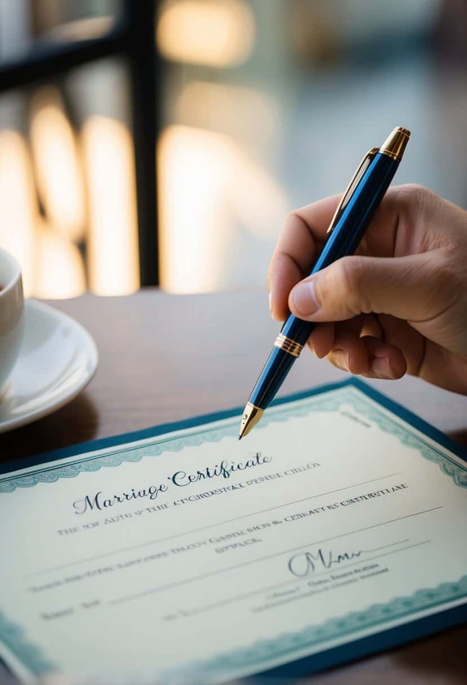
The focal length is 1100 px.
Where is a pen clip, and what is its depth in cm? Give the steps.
Pixel: (352, 187)
Edge pixels: (327, 232), (373, 147)
Apparent span = sqrt((373 - 327)^2 + (232 - 147)^2) = 97 px
Actual span ≈ 3.8 cm
Depth = focal length * actual span / apparent span = 1100 * 3.8 / 97 = 43.1 cm
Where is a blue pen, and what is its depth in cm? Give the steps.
Pixel: (331, 250)
Edge pixels: (241, 436), (400, 127)
Apparent span = sqrt((400 - 241)^2 + (436 - 127)^2) = 348 px
Actual span ≈ 13.0 cm
Depth = focal length * actual span / apparent span = 1100 * 13.0 / 348 = 41.1 cm
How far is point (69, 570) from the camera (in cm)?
33.8
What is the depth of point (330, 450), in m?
0.40
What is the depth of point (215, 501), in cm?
36.7
